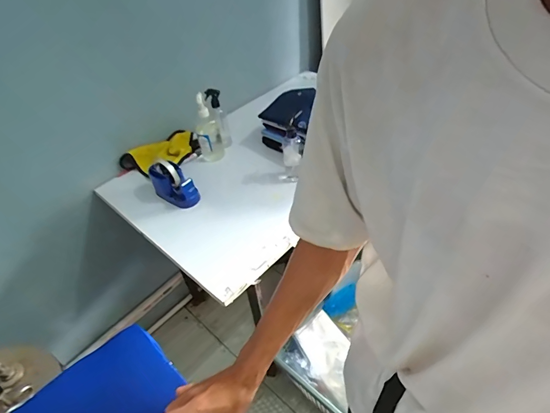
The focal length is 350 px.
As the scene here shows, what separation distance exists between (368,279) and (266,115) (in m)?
0.76

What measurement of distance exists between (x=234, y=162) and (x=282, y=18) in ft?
1.87

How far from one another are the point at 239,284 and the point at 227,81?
65.0 centimetres

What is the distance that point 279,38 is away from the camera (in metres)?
1.29

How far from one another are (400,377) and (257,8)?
1.12m

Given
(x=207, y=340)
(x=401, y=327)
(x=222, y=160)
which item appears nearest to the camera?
(x=401, y=327)

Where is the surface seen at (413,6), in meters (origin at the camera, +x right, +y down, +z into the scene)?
(0.080, -0.116, 0.204)

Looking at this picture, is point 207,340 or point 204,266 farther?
point 207,340

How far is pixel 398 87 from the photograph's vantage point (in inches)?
8.62

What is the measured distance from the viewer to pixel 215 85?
103.5 cm

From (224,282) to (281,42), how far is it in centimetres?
97.2

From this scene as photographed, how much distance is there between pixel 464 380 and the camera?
257mm

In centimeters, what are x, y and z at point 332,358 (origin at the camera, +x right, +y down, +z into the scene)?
(19.3, 51.2, 118.4)

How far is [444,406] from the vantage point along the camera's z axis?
0.29 metres

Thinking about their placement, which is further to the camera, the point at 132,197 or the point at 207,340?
the point at 207,340

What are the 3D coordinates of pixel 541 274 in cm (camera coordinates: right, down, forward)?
(14.1, 3.6, 18.6)

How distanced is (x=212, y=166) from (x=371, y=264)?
792 millimetres

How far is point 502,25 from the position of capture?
0.542ft

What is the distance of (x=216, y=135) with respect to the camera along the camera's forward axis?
1075 mm

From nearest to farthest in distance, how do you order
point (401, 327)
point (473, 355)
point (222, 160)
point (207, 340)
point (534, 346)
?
point (534, 346) < point (473, 355) < point (401, 327) < point (222, 160) < point (207, 340)

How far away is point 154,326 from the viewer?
150.6cm

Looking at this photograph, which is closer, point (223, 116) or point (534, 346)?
point (534, 346)

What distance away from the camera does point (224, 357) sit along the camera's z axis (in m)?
1.46
